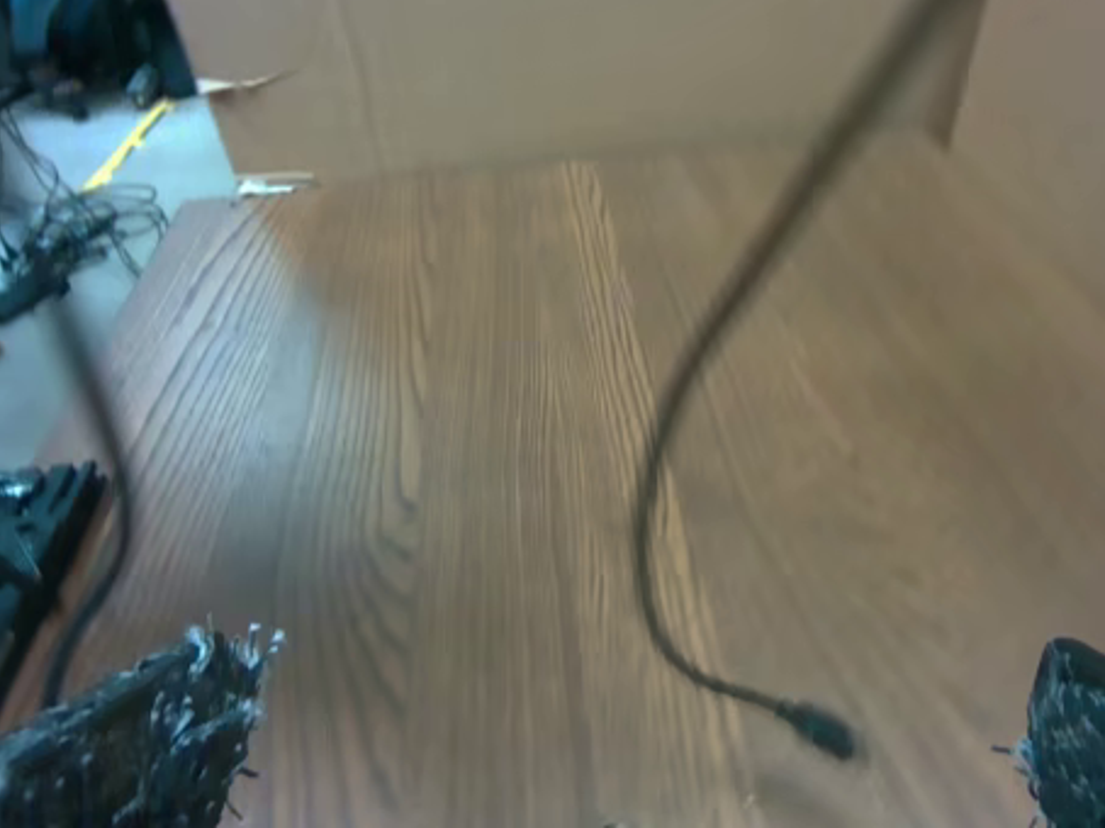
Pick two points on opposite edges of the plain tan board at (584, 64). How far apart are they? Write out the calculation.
Real span ≈ 66.0 cm
Endpoints: (193, 64), (855, 64)
Span in pixels = 855 - 193 = 662 px
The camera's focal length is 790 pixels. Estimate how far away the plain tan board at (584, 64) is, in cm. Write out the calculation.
Distance from the camera = focal length * real span / span in pixels = 790 * 66.0 / 662 = 78.8 cm
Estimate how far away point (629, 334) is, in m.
0.62
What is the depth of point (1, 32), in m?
2.71
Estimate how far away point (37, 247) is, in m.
2.27
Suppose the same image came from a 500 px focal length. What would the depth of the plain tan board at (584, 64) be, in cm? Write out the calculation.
Distance from the camera = focal length * real span / span in pixels = 500 * 66.0 / 662 = 49.8 cm
